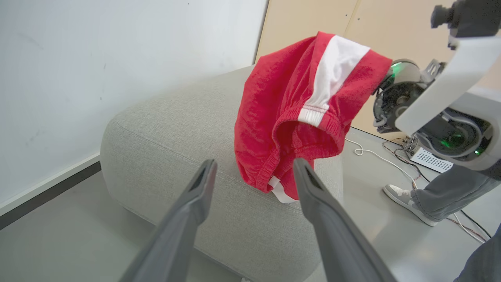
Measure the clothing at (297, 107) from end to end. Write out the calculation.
Real span ≈ 21.0 cm
Endpoints: (253, 186), (339, 36)
Span in the image = sqrt((339 - 253)^2 + (186 - 36)^2) = 173 px
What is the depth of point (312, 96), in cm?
18.2
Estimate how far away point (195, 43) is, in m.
0.861
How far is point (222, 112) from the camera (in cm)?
46.6
